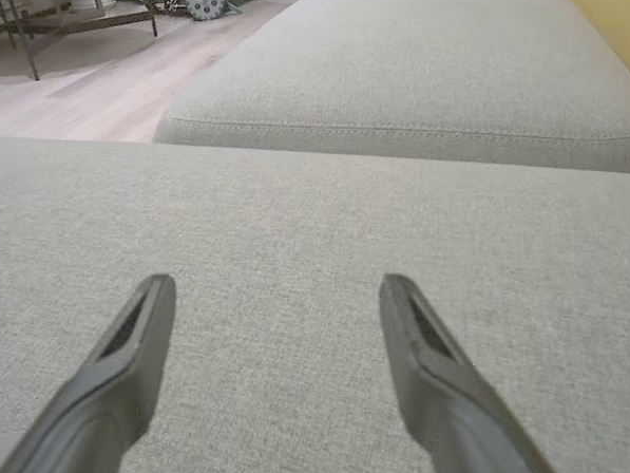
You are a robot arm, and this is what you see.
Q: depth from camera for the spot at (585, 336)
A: 21.2 cm.
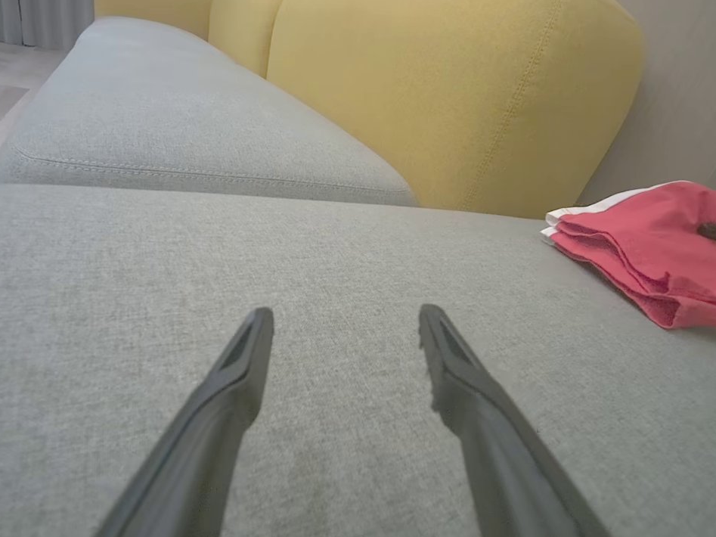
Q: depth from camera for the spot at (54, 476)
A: 8.7 cm.
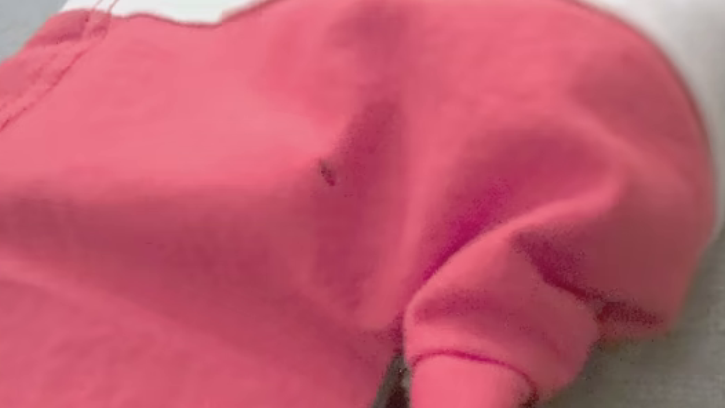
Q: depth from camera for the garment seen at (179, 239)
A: 9.8 cm.
